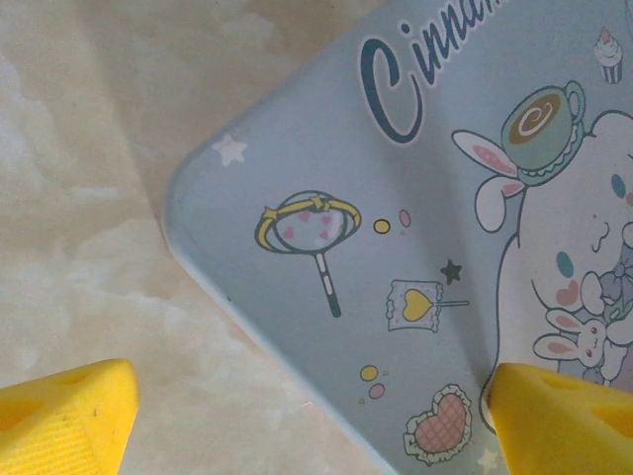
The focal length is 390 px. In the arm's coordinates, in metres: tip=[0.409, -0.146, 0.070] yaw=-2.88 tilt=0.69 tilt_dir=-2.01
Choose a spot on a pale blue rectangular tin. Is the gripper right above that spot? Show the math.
Pale blue rectangular tin: at (326, 177)
Where the gripper would land: (320, 381)
Offset right in the image ≈ -0.003 m
Offset up in the image ≈ 0.047 m
Image right, in the arm's axes = (cos(yaw), sin(yaw)) = (cos(-2.88), sin(-2.88)) = (-0.966, -0.259)
Image up, in the arm's axes = (-sin(yaw), cos(yaw)) = (0.259, -0.966)
Move = offset right × image right + offset up × image up = -0.003 × (-0.966, -0.259) + 0.047 × (0.259, -0.966) = (0.015, -0.045) m
Goal = tip + move = (0.409, -0.146) + (0.015, -0.045) = (0.424, -0.191) m
Length of the move = √(0.015² + (-0.045)²) = 0.047 m
Lined up (within 0.02 m)? 0.047 ≥ 0.02, so no
